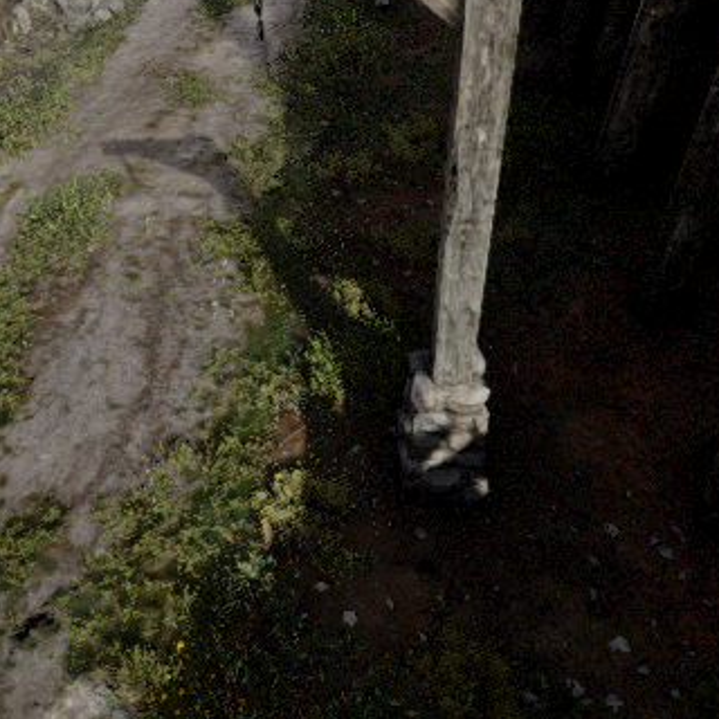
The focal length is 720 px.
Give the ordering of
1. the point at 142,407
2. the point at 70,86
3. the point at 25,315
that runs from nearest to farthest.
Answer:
the point at 142,407
the point at 25,315
the point at 70,86

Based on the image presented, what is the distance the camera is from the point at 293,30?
39.8ft

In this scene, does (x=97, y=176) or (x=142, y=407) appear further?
(x=97, y=176)

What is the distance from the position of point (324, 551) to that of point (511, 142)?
229 inches

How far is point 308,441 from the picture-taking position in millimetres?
6701

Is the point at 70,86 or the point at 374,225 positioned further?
the point at 70,86

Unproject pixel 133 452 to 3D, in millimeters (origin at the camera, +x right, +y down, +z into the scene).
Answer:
(-2002, 781, 6419)

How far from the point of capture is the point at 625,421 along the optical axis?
270 inches

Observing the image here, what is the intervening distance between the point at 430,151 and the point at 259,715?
6.80 m

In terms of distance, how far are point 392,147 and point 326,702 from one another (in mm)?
6761

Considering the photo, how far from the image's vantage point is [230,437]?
6.54 meters

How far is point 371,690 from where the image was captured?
5324mm

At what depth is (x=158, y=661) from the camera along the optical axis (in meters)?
5.26

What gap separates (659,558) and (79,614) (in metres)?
4.41

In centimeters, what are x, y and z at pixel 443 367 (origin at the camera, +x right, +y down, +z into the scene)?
(61, 2, 538)

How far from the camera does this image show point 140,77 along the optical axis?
36.7 ft

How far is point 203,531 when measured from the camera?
6045 mm

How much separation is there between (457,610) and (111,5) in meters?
12.5

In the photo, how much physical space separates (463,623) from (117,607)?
2.56 metres

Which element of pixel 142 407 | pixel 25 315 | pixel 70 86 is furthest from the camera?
pixel 70 86

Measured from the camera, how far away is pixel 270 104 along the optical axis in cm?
1057

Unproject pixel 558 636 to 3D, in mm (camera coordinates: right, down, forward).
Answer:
(1409, 1936, 5606)
